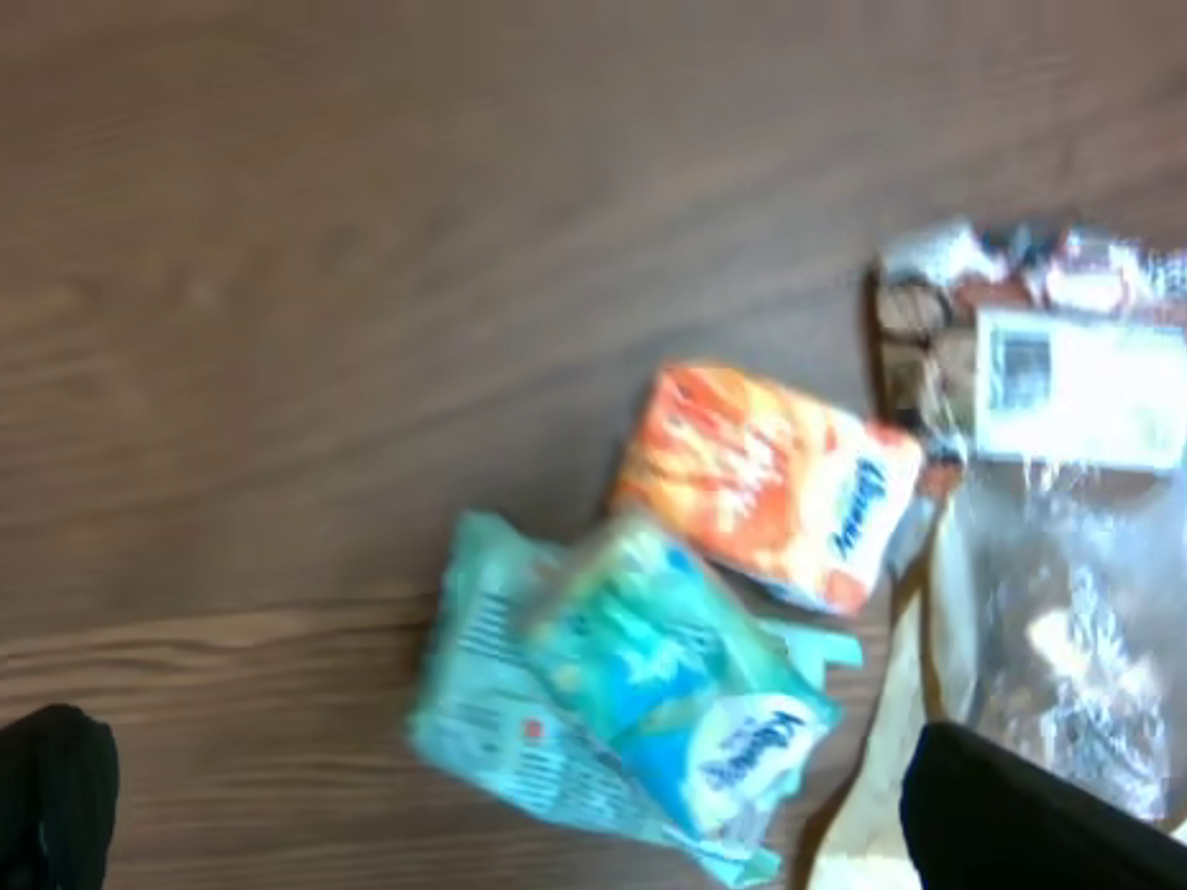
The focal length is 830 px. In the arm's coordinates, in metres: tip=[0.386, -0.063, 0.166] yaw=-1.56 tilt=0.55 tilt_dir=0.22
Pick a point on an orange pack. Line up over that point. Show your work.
Orange pack: pixel (768, 487)
Going straight down, the gripper lands at: (556, 635)
Gap right in the picture ≈ 0.058 m
Gap up in the picture ≈ 0.039 m
Picture right, in the arm's axes = (cos(yaw), sin(yaw)) = (cos(-1.56), sin(-1.56)) = (0.011, -1.000)
Picture up, in the arm's axes = (-sin(yaw), cos(yaw)) = (1.000, 0.011)
Move = gap right × picture right + gap up × picture up = 0.058 × (0.011, -1.000) + 0.039 × (1.000, 0.011) = (0.040, -0.058) m
New position = tip + move = (0.386, -0.063) + (0.040, -0.058) = (0.426, -0.121) m
Distance to move = √(0.040² + (-0.058)²) = 0.070 m
Lined up before moving (within 0.02 m)? 0.070 ≥ 0.02, so no
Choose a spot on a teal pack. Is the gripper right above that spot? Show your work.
Teal pack: pixel (628, 679)
Going straight down, the gripper lands at: (556, 635)
Gap right in the picture ≈ 0.018 m
Gap up in the picture ≈ -0.011 m
Picture right, in the arm's axes = (cos(yaw), sin(yaw)) = (cos(-1.56), sin(-1.56)) = (0.011, -1.000)
Picture up, in the arm's axes = (-sin(yaw), cos(yaw)) = (1.000, 0.011)
Move = gap right × picture right + gap up × picture up = 0.018 × (0.011, -1.000) + (-0.011) × (1.000, 0.011) = (-0.011, -0.018) m
New position = tip + move = (0.386, -0.063) + (-0.011, -0.018) = (0.375, -0.081) m
Distance to move = √((-0.011)² + (-0.018)²) = 0.021 m
Lined up (within 0.02 m)? 0.021 ≥ 0.02, so no
